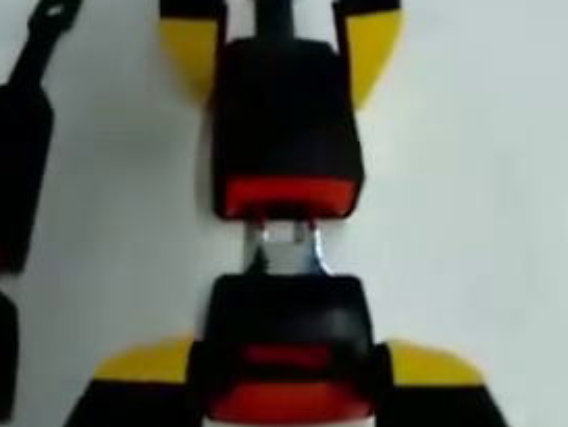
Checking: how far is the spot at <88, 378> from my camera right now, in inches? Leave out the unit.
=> 5.2
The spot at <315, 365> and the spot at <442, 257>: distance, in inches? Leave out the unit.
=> 2.9
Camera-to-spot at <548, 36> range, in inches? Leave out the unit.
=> 8.9
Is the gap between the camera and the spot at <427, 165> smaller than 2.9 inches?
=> no
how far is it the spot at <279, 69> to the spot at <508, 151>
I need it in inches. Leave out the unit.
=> 4.5
